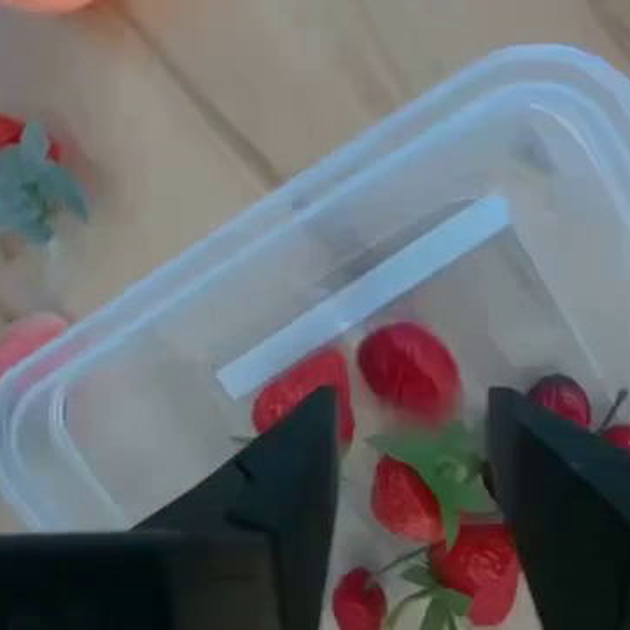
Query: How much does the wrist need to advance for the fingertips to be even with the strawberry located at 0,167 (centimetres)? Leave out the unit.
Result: 8.8
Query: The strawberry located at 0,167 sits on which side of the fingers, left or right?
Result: left
